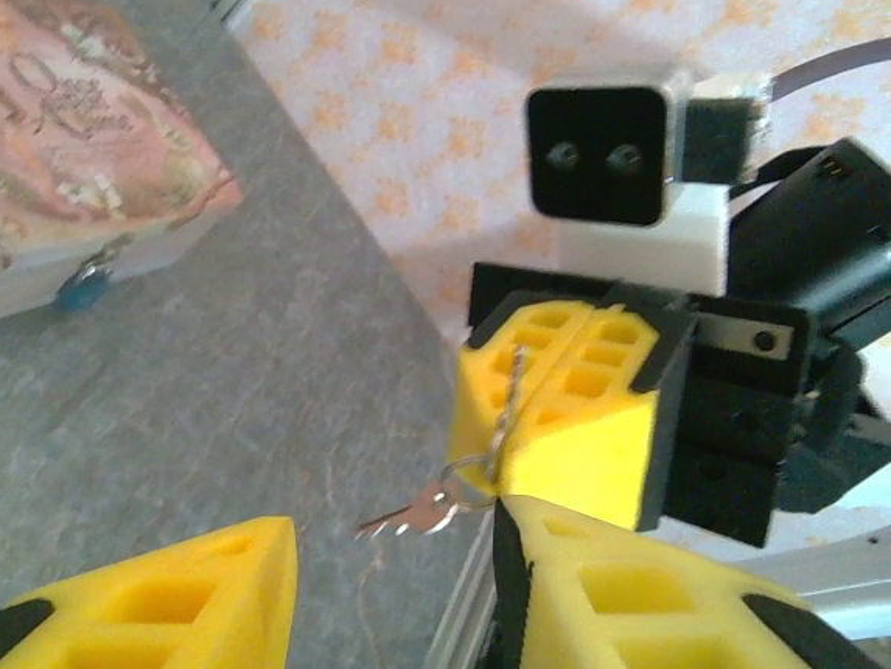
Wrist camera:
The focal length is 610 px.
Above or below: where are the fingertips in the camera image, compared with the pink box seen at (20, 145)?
Below
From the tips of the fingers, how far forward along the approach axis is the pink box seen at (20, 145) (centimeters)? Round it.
Approximately 25 cm
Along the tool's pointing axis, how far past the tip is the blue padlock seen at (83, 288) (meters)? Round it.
Approximately 0.25 m
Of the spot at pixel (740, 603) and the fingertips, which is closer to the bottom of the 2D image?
The spot at pixel (740, 603)
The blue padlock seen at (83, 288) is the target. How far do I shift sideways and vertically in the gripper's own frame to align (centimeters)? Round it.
18 cm to the left, then 8 cm down
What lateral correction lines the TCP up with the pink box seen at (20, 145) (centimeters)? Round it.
20 cm to the left
